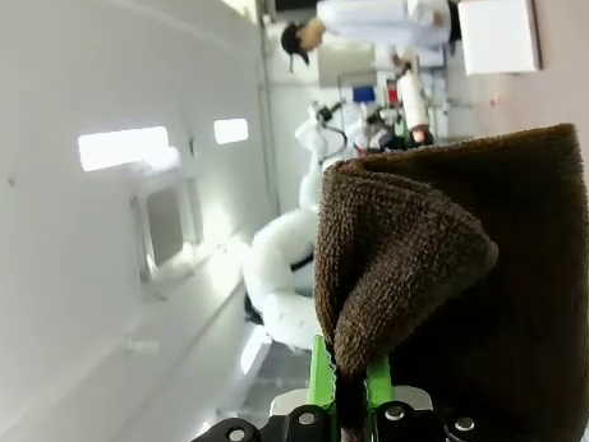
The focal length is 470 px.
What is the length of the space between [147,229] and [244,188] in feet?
7.12

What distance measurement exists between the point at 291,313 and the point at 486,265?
914 mm

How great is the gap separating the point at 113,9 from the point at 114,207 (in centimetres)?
128.6

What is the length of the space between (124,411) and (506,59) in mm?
2684

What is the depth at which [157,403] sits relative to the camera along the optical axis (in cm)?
286.2

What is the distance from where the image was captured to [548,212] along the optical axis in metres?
0.12

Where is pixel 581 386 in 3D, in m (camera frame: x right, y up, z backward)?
(0.094, -0.052, -0.124)

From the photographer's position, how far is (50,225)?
6.714 ft

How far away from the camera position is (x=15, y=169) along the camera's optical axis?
5.989ft

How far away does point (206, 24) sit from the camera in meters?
4.24

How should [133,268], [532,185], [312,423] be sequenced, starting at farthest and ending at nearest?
[133,268], [532,185], [312,423]

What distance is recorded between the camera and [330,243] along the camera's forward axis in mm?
130

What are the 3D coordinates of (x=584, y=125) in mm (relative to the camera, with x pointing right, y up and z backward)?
(317, 103, -433)

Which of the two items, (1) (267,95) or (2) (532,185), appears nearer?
(2) (532,185)

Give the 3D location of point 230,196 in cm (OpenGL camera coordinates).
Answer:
(-63.4, 25.0, -461.8)

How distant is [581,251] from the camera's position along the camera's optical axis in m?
0.12

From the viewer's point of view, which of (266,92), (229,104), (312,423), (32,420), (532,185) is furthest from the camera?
(266,92)

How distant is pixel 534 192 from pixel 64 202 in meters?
2.38

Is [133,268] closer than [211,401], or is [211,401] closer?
[133,268]

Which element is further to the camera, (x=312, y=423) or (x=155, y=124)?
(x=155, y=124)

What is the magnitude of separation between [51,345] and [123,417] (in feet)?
2.54

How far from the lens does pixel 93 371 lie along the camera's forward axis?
224.7cm

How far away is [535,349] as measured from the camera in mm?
127
